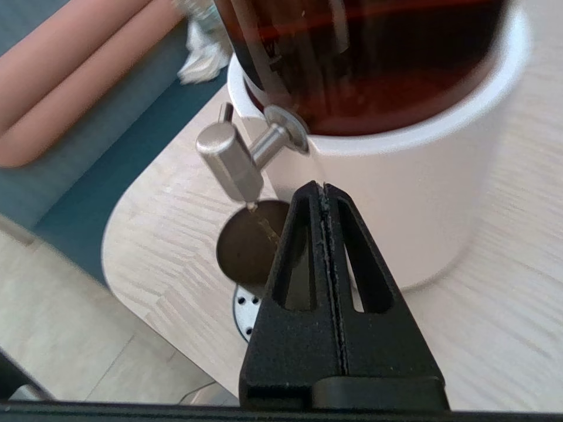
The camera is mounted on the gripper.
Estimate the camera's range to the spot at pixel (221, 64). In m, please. 1.216
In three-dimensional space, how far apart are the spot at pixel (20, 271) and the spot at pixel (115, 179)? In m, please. 1.042
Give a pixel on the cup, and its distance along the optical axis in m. (245, 245), 0.297 m
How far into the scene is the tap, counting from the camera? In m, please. 0.209
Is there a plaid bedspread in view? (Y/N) N.
